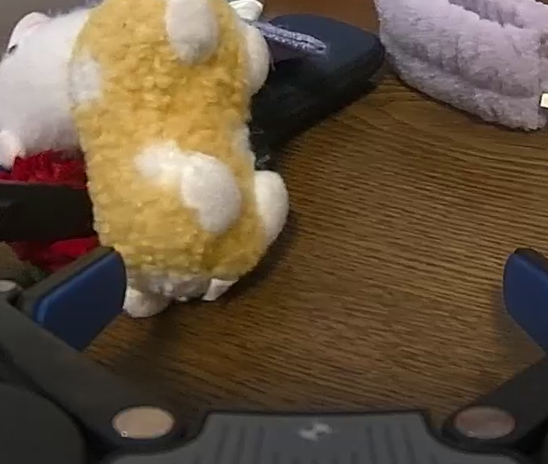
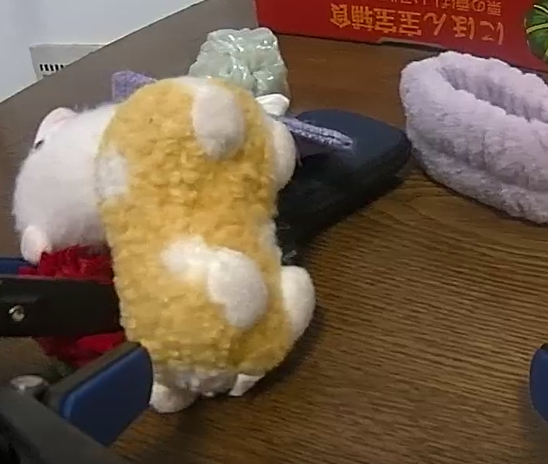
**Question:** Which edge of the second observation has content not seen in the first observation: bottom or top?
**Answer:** top

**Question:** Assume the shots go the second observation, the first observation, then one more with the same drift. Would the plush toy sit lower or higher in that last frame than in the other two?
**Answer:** higher

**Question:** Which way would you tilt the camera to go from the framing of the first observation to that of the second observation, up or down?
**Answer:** up

